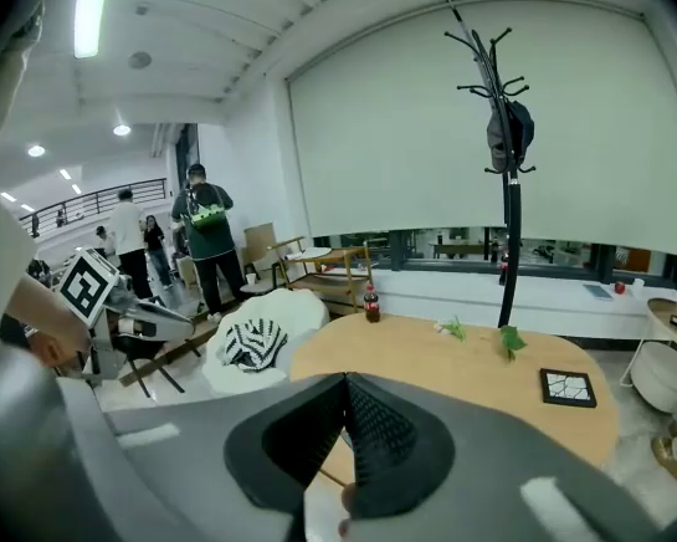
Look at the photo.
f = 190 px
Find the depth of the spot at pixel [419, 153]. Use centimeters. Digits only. 113
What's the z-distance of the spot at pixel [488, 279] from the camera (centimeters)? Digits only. 111
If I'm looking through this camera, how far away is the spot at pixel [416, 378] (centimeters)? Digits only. 44
